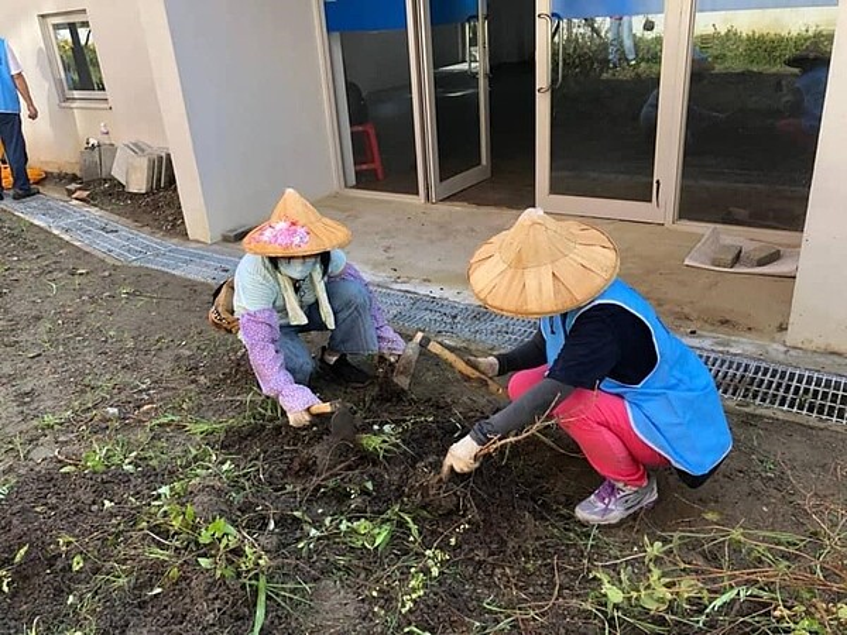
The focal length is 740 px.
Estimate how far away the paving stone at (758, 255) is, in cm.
372.9
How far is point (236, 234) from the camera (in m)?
4.781
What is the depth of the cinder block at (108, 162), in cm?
649.2
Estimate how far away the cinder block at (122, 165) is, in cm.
608.6
